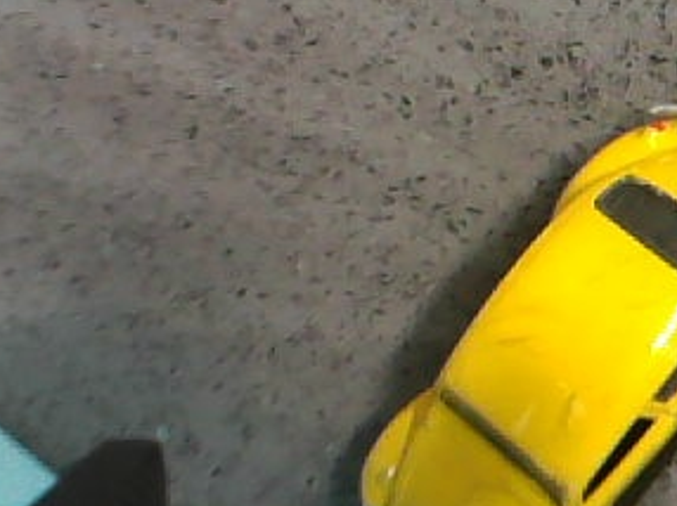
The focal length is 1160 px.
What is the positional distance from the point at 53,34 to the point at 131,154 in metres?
0.042

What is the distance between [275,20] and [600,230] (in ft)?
0.381

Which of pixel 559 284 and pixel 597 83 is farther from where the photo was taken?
pixel 597 83

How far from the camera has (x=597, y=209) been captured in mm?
203

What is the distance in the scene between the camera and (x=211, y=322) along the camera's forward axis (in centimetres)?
28.7

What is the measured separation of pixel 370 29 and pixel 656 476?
120 mm

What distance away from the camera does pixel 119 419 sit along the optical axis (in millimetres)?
297

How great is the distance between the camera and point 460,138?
0.851 feet

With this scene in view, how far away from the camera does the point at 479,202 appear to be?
25.7cm

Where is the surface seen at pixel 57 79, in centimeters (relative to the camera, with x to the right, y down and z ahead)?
(-7.2, -4.5, 31.3)

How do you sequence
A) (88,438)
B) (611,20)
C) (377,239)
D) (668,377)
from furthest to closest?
1. (88,438)
2. (377,239)
3. (611,20)
4. (668,377)

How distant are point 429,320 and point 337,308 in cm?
2.3

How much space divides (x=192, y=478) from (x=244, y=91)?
0.094 m

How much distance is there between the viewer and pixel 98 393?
0.301 m

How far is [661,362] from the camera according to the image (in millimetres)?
195

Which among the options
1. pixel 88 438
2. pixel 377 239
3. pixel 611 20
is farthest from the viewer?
pixel 88 438

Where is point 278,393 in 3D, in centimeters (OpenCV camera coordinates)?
(-1.4, 3.3, 27.7)

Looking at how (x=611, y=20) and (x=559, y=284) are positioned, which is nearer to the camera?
(x=559, y=284)

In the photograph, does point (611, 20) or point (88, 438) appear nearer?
point (611, 20)

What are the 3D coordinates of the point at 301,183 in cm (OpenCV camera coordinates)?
(-0.9, -1.7, 27.8)

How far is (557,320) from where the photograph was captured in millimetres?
201

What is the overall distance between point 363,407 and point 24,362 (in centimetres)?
9.6

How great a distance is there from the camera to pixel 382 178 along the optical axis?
268mm
